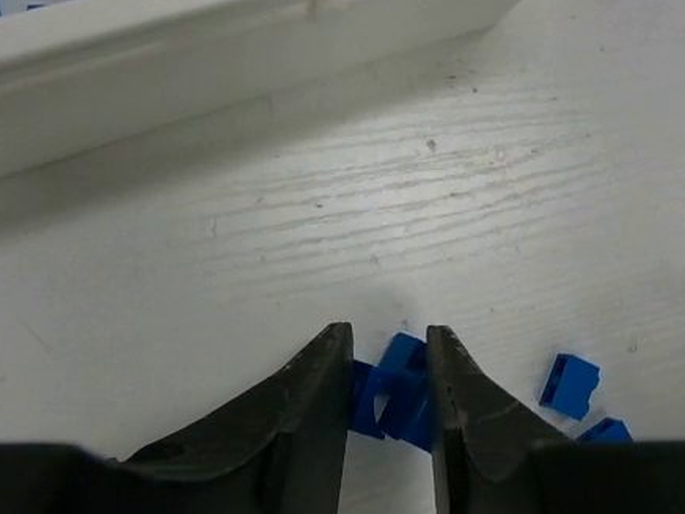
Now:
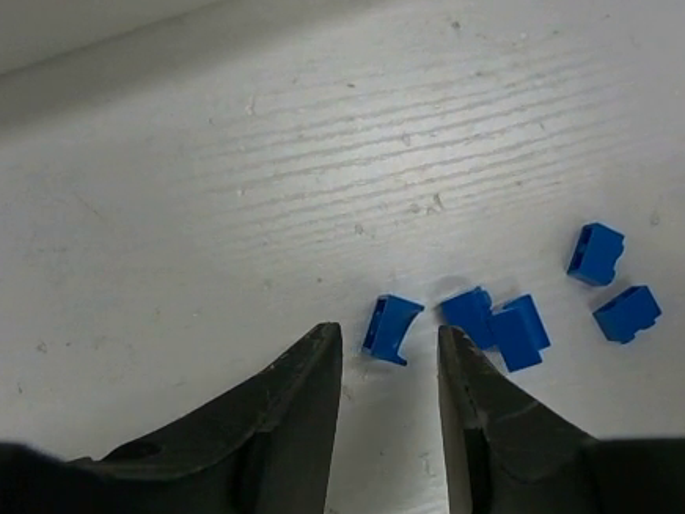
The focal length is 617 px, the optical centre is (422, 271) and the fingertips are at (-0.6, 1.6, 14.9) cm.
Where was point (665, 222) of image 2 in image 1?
[643, 347]
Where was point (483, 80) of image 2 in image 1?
[457, 201]
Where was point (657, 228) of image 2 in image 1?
[635, 354]
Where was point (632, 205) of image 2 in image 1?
[609, 330]
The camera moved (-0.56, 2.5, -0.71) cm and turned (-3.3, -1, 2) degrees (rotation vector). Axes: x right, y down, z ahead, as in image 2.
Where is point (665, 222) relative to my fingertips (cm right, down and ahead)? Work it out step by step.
Same point in image 1: (643, 347)
Lens distortion: small
Corrected for the turn = (643, 347) rotated by (3.3, 1, -2) degrees = (656, 304)
Disparity in y = 304 - 222 = 82 px
Pixels from centre = 304 - 271 = 33 px
Depth = (focal length * move down - pixels from centre * move ahead) / disparity = (617 * 2.5 - 33 * (-0.71)) / 82 = (1542.5 - (-23.43)) / 82 = 1565.93 / 82 = 19.1 cm
Right of the camera = (x - centre x) * depth / focal length = (665 - 422) * 19.1 / 617 = 7.5 cm
Down from the camera = (y - centre y) * depth / focal length = (222 - 271) * 19.1 / 617 = -1.5 cm
Offset = (right, down, depth) - fingertips = (7.5, -1.5, 19.1) - (-0.6, 1.6, 14.9) = (8.1, -3.1, 4.2) cm
If I closed now, would that point be between the fingertips? no
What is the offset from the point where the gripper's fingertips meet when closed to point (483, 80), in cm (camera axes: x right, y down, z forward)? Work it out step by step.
Same point in image 1: (457, 201)
Lens distortion: small
Corrected for the turn = (457, 201) rotated by (3.3, 1, -2) degrees = (465, 163)
Disparity in y = 163 - 80 = 83 px
Pixels from centre = 163 - 271 = -108 px
Depth = (focal length * move down - pixels from centre * move ahead) / disparity = (617 * 2.5 - (-108) * (-0.71)) / 83 = (1542.5 - 76.68) / 83 = 1465.82 / 83 = 17.7 cm
Right of the camera = (x - centre x) * depth / focal length = (483 - 422) * 17.7 / 617 = 1.7 cm
Down from the camera = (y - centre y) * depth / focal length = (80 - 271) * 17.7 / 617 = -5.5 cm
Offset = (right, down, depth) - fingertips = (1.7, -5.5, 17.7) - (-0.6, 1.6, 14.9) = (2.3, -7.1, 2.8) cm
If I closed now, would that point be between the fingertips? no
